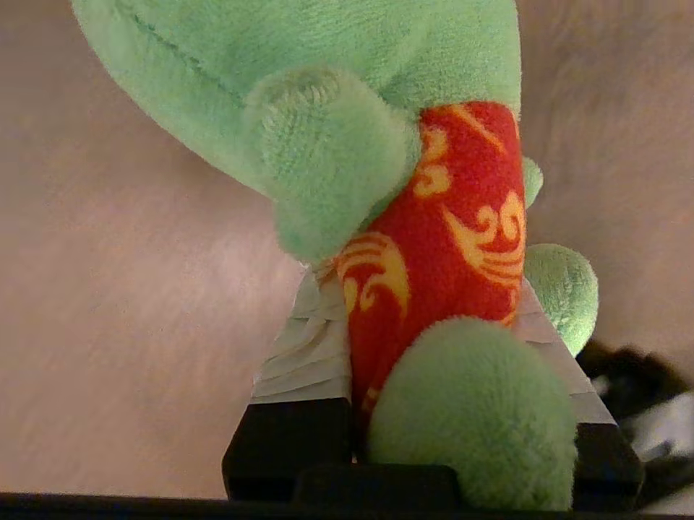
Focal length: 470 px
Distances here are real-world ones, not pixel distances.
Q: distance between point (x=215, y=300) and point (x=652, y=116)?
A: Roughly 26.8 inches in a straight line.
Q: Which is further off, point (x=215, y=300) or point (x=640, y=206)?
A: Point (x=640, y=206), it's more distant.
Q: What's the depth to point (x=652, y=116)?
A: Somewhere near 26.8 inches.
